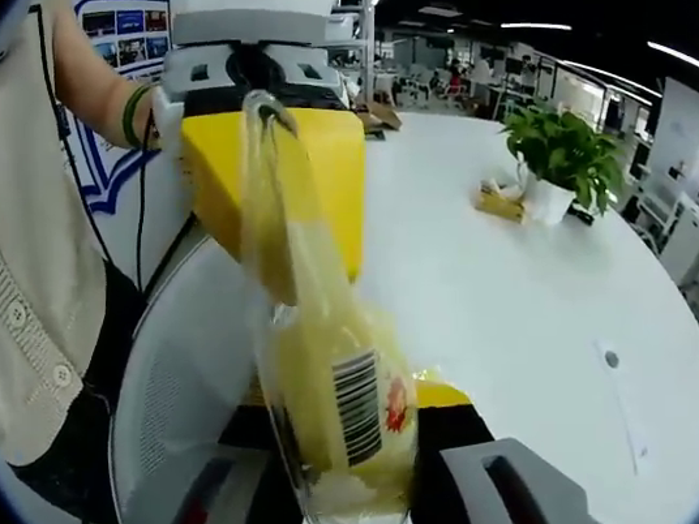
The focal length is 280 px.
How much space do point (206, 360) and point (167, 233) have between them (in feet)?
6.53

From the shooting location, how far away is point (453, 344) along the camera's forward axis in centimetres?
39.0

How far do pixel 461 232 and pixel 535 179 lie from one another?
26.4cm

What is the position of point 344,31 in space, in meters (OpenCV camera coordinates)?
(-0.050, -1.833, 1.619)

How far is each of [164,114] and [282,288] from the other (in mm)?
72

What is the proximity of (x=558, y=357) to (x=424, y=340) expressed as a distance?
0.811ft

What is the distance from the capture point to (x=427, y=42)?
13.822 feet

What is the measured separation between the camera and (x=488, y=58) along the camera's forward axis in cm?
392.5

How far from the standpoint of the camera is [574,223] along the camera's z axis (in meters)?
0.63

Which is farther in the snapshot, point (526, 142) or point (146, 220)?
point (146, 220)

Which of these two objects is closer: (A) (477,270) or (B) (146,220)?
(A) (477,270)

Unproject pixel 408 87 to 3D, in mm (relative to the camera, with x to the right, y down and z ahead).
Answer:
(1274, -3804, 5031)

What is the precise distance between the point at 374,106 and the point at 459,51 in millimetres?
5099

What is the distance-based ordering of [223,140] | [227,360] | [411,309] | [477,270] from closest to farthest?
[223,140] < [227,360] < [411,309] < [477,270]

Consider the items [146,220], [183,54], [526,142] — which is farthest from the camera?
[146,220]

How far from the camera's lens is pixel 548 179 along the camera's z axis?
53.7cm

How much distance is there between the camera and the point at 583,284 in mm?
456

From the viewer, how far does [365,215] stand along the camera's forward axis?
0.66 m

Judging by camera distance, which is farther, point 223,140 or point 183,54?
point 183,54

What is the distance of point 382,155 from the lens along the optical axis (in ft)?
3.14

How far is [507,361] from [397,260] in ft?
0.94

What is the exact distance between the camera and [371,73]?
1.84 meters

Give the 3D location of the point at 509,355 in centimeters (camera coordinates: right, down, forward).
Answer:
(25.2, 14.9, 36.4)
